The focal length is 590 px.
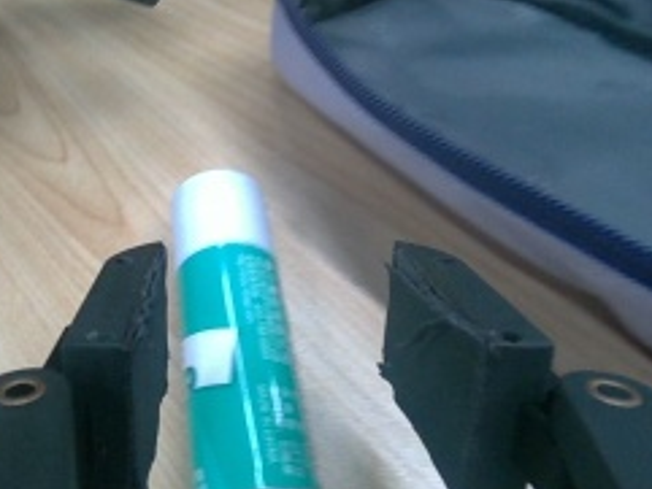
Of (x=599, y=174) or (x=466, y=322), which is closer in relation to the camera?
(x=466, y=322)

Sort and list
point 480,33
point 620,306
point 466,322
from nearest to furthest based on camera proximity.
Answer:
point 466,322, point 620,306, point 480,33

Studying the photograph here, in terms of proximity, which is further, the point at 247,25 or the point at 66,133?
the point at 247,25

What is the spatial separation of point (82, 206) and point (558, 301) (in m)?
0.137

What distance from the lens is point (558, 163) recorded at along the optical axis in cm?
17.6

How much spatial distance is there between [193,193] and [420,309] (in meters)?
0.081

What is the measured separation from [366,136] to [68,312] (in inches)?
3.67

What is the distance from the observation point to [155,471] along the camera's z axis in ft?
0.411

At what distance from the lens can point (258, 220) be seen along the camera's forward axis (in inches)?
5.77

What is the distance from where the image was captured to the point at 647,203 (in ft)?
0.541

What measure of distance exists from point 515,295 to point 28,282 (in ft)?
0.434

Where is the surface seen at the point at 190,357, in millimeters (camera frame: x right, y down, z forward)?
(-29, 24, 122)

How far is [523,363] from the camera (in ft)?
0.241

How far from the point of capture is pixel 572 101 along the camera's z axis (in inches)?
7.58

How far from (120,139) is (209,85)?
40mm

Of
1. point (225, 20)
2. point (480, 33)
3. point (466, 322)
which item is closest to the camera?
point (466, 322)

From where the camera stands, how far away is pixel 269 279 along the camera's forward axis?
0.135m

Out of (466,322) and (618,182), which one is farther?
(618,182)

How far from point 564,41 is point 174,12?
152 millimetres

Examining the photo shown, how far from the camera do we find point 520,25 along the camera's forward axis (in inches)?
8.55

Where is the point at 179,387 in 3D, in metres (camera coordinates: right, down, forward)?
(-0.033, 0.033, 0.131)

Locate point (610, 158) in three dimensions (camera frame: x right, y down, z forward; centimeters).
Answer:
(7.7, -2.4, 17.7)

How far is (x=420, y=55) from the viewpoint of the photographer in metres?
0.207
